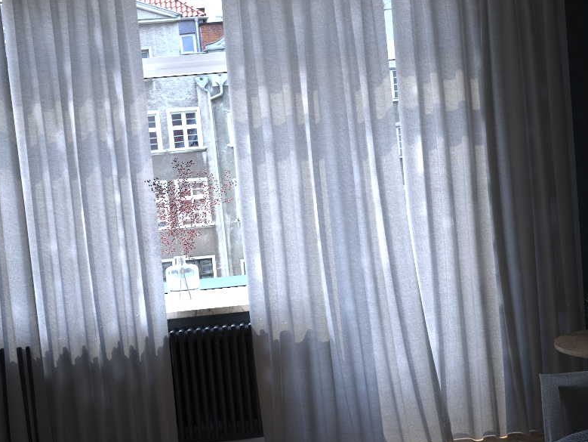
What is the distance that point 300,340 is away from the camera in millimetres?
3506

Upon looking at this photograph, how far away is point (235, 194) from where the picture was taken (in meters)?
3.92

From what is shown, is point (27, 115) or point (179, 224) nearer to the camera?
point (27, 115)

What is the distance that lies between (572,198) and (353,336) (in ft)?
4.61

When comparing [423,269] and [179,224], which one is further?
[179,224]

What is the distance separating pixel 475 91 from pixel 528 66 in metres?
0.32

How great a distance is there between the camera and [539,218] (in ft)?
11.7

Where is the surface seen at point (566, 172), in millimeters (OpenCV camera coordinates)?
(1464, -260, 3532)

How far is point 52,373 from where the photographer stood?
3.48 metres

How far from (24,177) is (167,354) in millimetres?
1166

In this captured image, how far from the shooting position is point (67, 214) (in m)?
3.52

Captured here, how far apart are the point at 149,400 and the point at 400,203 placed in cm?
167

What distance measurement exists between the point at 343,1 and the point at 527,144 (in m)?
1.23

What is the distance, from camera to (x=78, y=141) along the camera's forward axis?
3.47 m

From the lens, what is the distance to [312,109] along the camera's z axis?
11.5ft

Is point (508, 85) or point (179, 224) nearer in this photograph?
point (508, 85)

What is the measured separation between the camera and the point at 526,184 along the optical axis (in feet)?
11.5

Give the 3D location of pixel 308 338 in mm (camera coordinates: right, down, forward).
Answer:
(77, 627, 3548)

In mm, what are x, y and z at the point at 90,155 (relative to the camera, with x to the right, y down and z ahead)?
(-1041, -336, 3512)

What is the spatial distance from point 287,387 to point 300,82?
1606 millimetres

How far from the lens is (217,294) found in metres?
3.90
